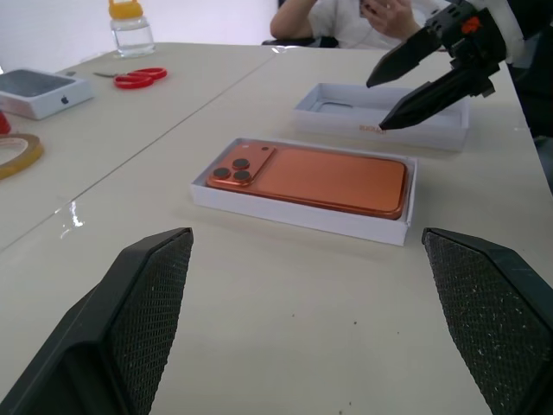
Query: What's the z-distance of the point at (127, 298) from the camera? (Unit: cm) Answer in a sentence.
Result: The estimated depth of the point at (127, 298) from the camera is 6 cm.
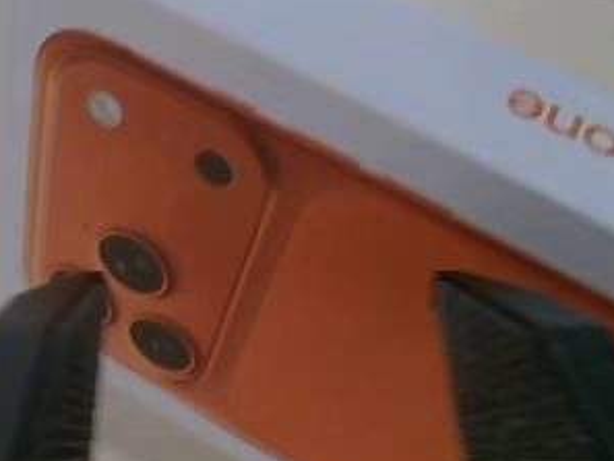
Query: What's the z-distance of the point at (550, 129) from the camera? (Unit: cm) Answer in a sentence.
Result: The estimated depth of the point at (550, 129) from the camera is 12 cm.
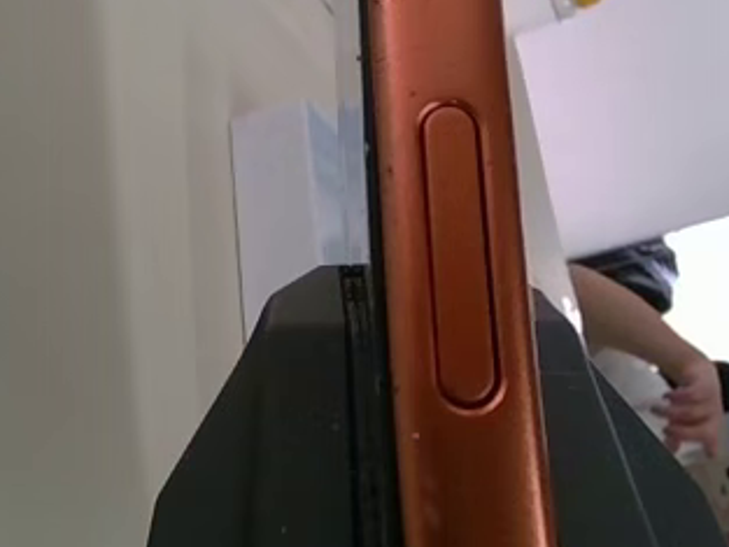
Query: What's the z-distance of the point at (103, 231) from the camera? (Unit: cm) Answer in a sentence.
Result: The estimated depth of the point at (103, 231) from the camera is 17 cm.
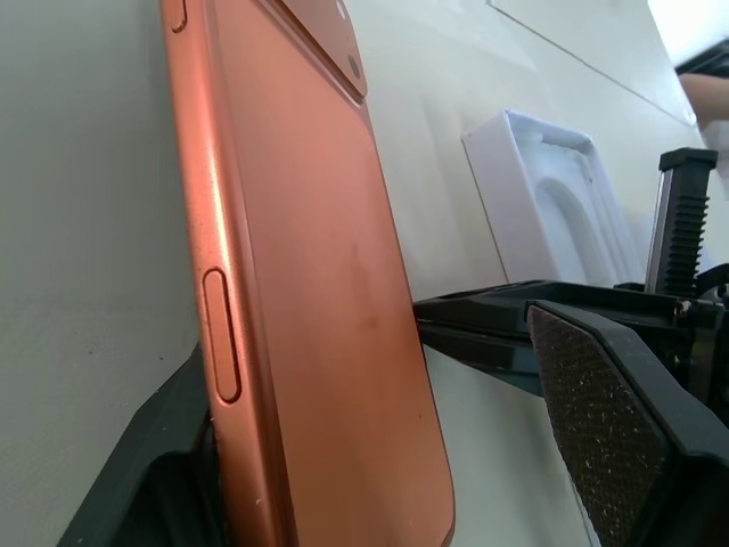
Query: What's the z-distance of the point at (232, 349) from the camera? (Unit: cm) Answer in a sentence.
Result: The estimated depth of the point at (232, 349) from the camera is 6 cm.
